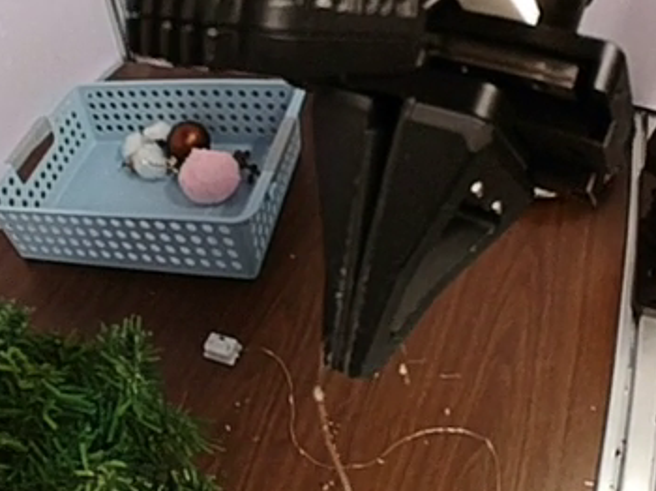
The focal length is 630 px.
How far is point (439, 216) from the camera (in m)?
0.156
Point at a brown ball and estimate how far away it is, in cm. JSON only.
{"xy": [188, 137], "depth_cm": 64.1}
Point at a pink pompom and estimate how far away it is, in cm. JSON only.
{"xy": [208, 175], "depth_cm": 60.4}
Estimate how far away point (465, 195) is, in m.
0.157
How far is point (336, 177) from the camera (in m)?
0.167
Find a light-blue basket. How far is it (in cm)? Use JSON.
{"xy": [87, 193], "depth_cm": 64.4}
